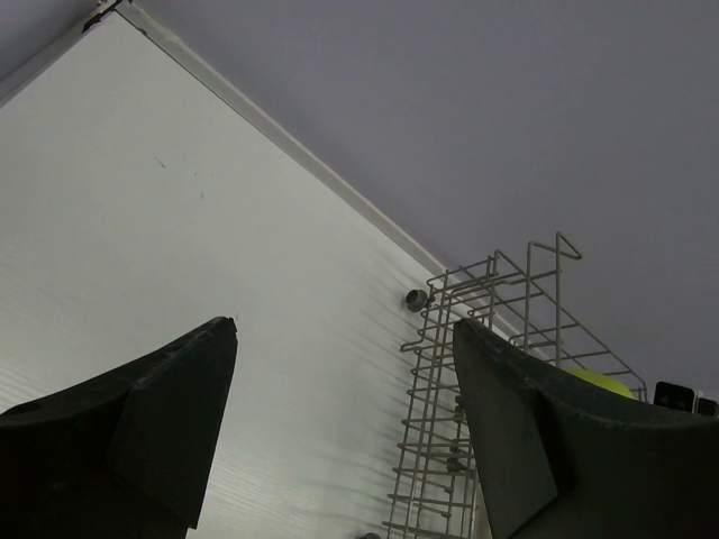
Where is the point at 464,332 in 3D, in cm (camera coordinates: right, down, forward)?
(3.0, 1.7, 13.1)

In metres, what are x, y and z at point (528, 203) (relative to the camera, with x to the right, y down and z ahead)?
(0.227, -0.099, 0.602)

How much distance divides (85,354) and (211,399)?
0.327 meters

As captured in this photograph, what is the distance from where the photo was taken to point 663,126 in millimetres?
467

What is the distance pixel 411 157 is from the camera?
0.590 meters

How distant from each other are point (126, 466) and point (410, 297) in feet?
1.935

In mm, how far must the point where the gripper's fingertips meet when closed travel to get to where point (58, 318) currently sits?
341

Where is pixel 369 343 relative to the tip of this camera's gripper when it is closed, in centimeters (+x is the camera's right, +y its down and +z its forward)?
(1.4, 7.5, 44.9)

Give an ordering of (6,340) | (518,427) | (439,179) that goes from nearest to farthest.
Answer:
(518,427) → (6,340) → (439,179)

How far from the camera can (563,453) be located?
68mm

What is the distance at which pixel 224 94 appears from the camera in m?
0.558

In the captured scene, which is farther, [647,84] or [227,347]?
[647,84]

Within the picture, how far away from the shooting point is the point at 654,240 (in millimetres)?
598

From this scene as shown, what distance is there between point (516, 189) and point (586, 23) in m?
0.217

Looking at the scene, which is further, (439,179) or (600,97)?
(439,179)

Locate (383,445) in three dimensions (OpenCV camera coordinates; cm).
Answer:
(2.7, 21.8, 56.5)

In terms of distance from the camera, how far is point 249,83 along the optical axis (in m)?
0.563

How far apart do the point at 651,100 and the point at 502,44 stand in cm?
16.5

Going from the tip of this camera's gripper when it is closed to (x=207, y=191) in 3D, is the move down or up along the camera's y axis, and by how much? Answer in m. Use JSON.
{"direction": "up", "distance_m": 0.113}

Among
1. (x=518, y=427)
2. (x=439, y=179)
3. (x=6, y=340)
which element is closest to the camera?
(x=518, y=427)

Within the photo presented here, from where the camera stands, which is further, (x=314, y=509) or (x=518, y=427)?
(x=314, y=509)

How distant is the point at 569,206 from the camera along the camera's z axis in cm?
58.8

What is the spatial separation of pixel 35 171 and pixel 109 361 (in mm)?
185

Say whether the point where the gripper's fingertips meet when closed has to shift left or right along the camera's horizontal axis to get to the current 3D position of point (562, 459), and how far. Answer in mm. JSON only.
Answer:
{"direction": "right", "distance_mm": 37}

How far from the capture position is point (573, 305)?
0.761m

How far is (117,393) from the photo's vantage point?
0.082 meters

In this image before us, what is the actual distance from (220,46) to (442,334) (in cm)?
50.0
